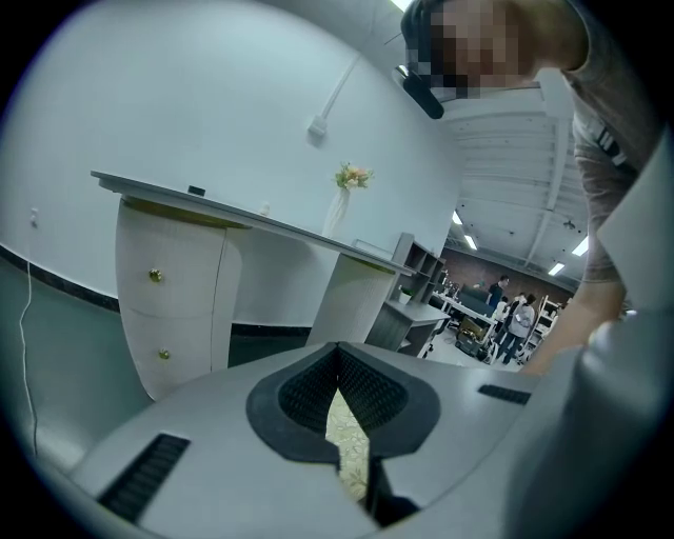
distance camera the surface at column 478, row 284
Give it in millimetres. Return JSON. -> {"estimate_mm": 4594}
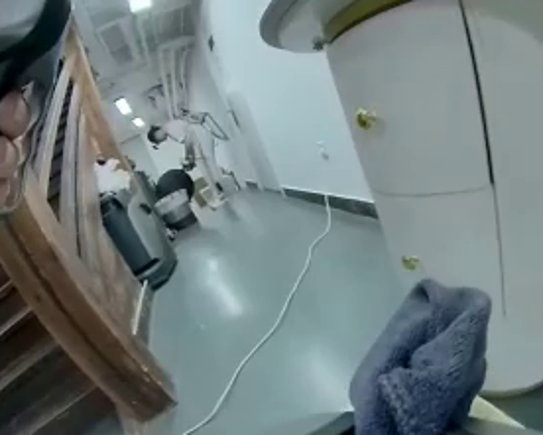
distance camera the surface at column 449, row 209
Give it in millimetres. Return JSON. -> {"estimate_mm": 336}
